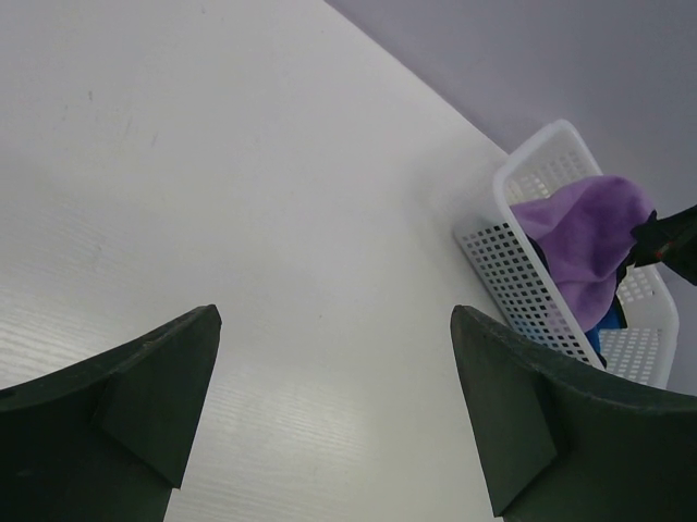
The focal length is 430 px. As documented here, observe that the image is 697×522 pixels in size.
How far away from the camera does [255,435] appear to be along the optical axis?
330mm

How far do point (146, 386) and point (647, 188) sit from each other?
2.633 feet

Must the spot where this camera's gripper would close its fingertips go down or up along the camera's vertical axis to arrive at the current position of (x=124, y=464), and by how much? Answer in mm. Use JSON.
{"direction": "down", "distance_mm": 25}

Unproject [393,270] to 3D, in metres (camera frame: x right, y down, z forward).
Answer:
(0.046, 0.003, 0.462)

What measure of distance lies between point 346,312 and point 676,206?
2.087 feet

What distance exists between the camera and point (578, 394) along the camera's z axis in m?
0.072

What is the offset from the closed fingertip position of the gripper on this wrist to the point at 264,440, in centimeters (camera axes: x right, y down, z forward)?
(-6.3, 12.0, 18.4)

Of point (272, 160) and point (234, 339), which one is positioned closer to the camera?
point (234, 339)

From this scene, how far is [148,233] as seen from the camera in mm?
327

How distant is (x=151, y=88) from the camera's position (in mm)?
360

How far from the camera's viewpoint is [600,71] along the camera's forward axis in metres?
0.531

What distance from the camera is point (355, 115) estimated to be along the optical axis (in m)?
0.494

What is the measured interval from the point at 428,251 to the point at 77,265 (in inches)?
13.78

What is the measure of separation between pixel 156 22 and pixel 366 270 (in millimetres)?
300

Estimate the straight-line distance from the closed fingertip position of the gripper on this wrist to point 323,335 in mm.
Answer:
247

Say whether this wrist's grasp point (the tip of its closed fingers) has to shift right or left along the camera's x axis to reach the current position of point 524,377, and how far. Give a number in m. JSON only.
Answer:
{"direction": "right", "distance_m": 0.043}

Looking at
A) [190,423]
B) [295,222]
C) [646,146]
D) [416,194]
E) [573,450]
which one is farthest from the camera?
[646,146]

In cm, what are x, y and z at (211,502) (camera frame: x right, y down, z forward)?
(-9.9, 16.8, 30.0)

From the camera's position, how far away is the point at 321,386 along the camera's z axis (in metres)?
0.375

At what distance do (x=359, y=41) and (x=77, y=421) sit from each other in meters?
0.561

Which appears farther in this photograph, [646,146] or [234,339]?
[646,146]

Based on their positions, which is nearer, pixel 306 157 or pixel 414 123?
pixel 306 157

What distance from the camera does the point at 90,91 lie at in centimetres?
33.1

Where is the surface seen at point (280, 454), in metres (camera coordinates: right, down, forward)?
(-0.057, 0.149, 0.337)

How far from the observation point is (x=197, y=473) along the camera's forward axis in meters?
0.301

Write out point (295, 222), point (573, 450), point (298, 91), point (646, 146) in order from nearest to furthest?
1. point (573, 450)
2. point (295, 222)
3. point (298, 91)
4. point (646, 146)

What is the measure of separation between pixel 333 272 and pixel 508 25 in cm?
37.1
